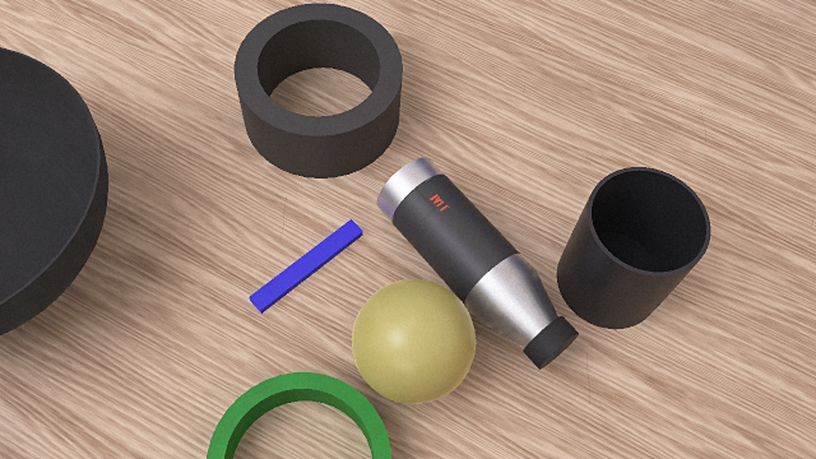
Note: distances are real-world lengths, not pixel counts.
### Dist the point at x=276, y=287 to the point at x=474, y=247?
120 mm.

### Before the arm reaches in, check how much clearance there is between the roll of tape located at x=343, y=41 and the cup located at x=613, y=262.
132 mm.

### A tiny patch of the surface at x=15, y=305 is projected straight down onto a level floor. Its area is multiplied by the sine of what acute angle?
4 deg.

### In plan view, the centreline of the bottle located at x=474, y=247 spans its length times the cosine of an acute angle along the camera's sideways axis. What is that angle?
51 deg.

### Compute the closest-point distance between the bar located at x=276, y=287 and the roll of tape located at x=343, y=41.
35 mm.

